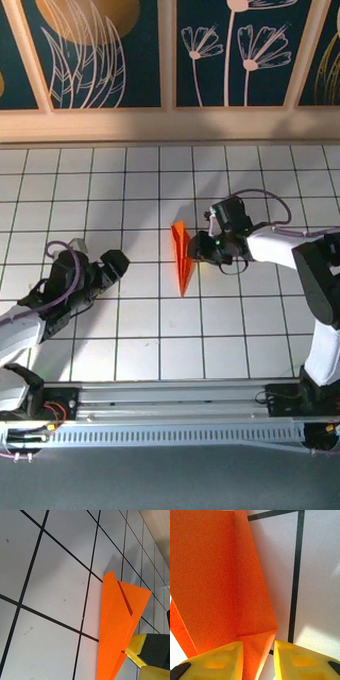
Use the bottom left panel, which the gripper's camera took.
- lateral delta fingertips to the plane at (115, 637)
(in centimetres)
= right by 7.0
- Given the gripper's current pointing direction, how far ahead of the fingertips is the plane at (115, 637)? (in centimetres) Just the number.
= 13.4
